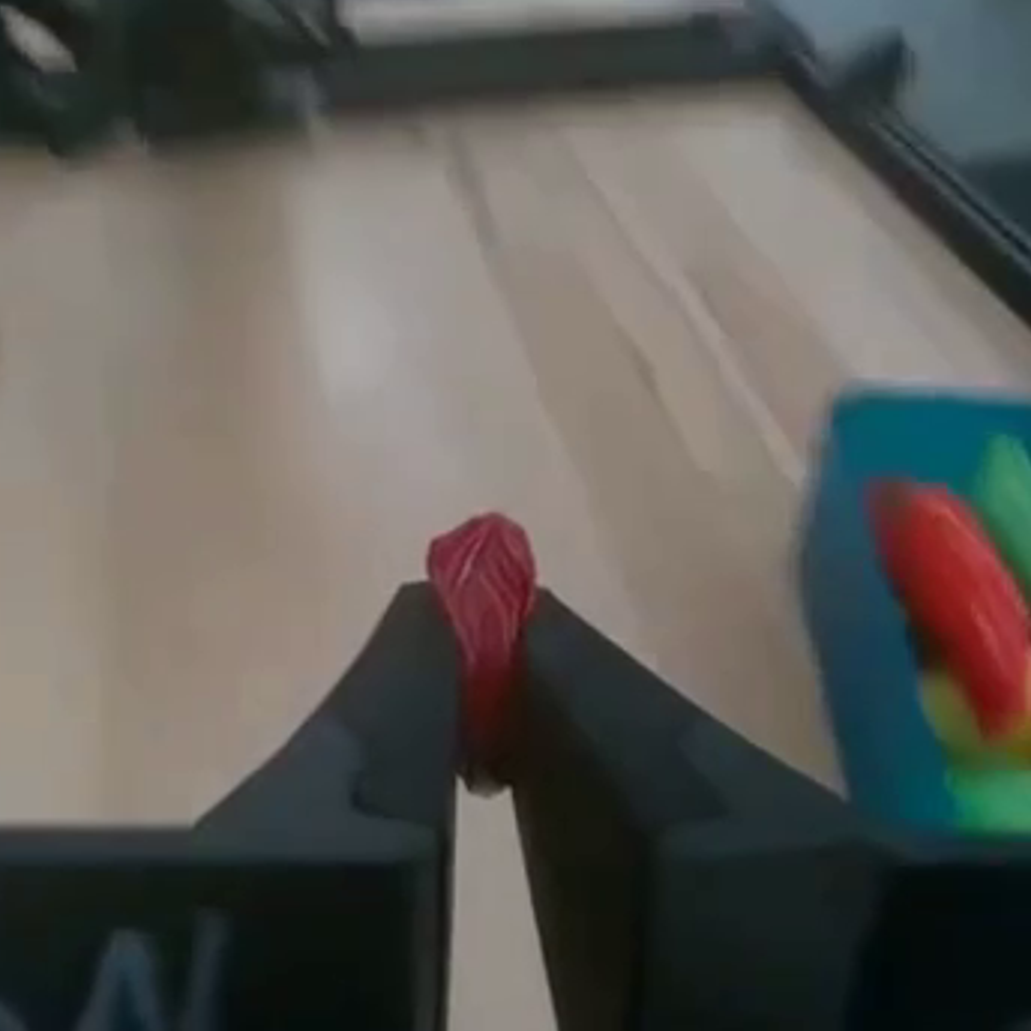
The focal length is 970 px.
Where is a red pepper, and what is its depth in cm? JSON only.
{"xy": [954, 582], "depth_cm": 27.8}
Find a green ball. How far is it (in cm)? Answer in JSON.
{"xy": [1014, 798], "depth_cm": 24.9}
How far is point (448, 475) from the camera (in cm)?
39.3
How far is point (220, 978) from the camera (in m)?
0.036
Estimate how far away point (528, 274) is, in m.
0.486
